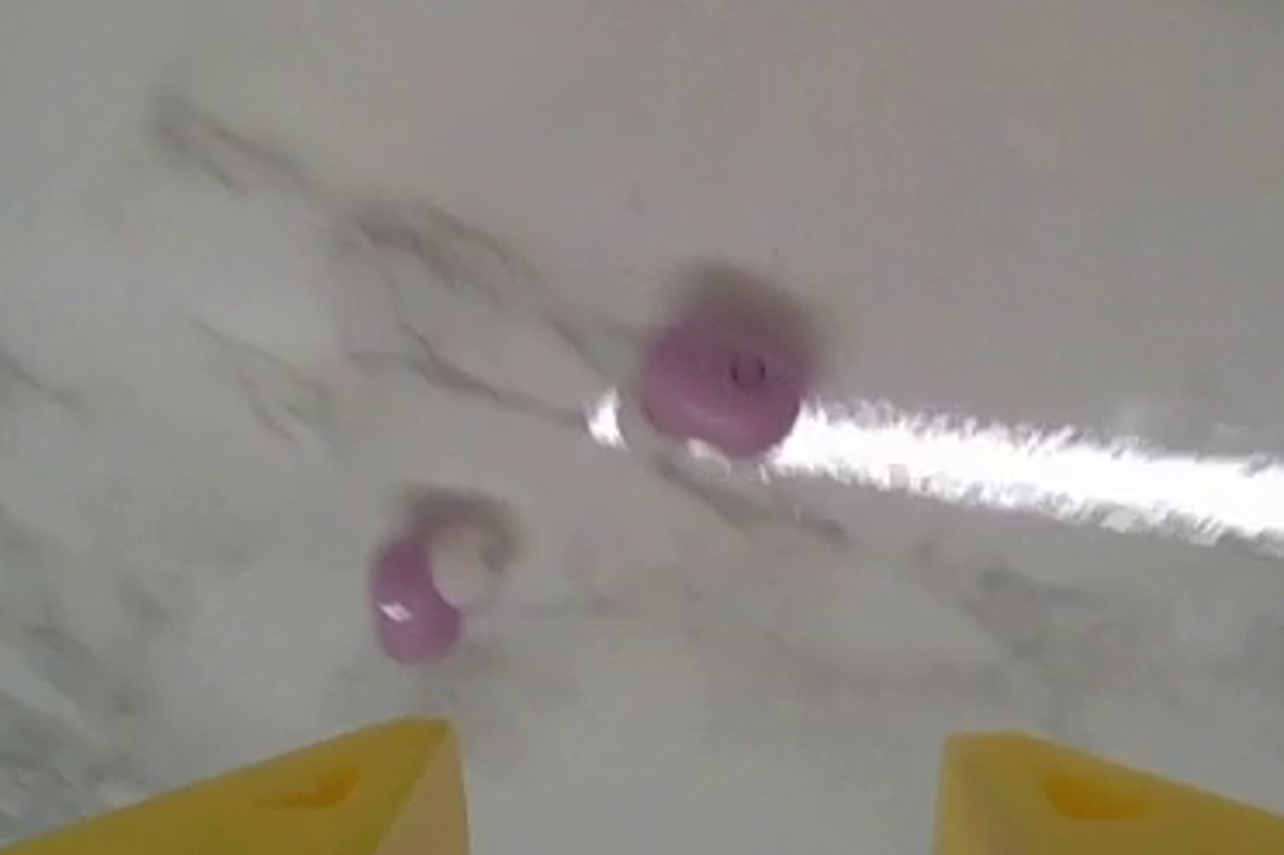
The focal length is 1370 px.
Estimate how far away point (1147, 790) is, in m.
0.078
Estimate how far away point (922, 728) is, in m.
0.192
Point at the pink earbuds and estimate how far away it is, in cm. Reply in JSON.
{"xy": [721, 379], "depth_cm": 17.1}
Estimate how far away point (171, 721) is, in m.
0.273
